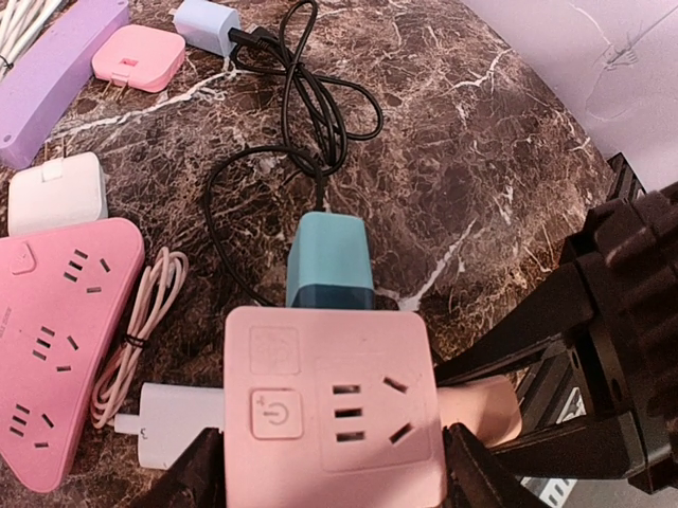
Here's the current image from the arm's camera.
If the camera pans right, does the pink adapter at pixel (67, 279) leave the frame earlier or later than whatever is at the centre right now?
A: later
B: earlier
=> B: earlier
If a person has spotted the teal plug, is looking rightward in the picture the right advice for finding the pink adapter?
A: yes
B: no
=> B: no
